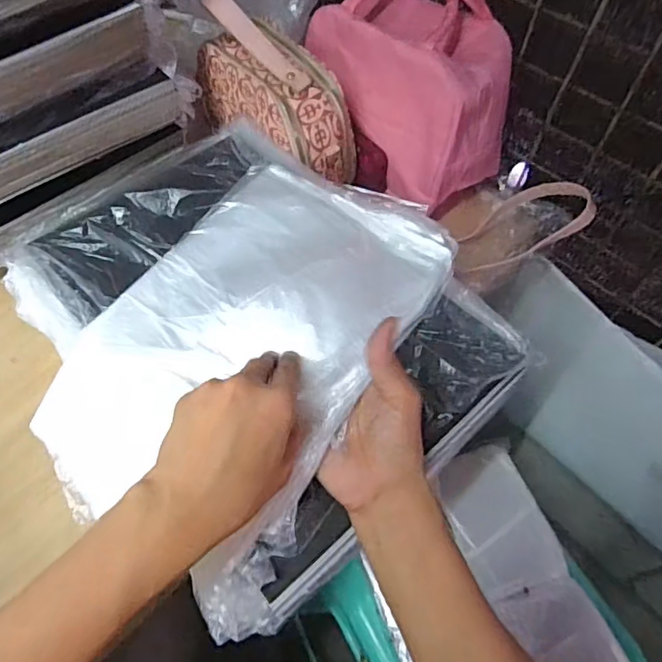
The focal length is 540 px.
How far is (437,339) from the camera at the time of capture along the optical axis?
1.450 ft

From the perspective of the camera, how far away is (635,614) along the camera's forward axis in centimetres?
110.7

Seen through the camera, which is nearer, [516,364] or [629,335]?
[516,364]

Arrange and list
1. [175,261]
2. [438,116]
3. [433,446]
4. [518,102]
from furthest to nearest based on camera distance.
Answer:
1. [518,102]
2. [438,116]
3. [175,261]
4. [433,446]

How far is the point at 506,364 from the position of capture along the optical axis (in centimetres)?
43.2

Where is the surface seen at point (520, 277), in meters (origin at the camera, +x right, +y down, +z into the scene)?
(0.251, -0.077, 0.756)

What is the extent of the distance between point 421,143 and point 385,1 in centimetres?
18.4

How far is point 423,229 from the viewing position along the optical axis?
469 mm

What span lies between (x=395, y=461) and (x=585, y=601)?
1.511ft

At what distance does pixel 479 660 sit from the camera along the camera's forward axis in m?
0.356

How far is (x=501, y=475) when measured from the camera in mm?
732

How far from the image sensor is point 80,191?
1.845 feet

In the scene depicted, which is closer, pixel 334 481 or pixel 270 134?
pixel 334 481

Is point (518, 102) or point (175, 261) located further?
point (518, 102)

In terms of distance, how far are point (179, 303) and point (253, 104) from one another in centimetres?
24.4

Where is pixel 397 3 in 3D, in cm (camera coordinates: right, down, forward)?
(7.3, -36.4, 56.7)

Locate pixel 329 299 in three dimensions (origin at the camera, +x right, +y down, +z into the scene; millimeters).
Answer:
(-3, -26, 415)

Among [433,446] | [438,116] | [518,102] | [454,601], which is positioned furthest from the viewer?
[518,102]

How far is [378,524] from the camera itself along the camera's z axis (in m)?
0.356

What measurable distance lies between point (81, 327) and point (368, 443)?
0.263 meters

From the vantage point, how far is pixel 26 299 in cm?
48.3

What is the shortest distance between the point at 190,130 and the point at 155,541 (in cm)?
55.3

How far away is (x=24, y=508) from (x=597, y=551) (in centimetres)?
90.2
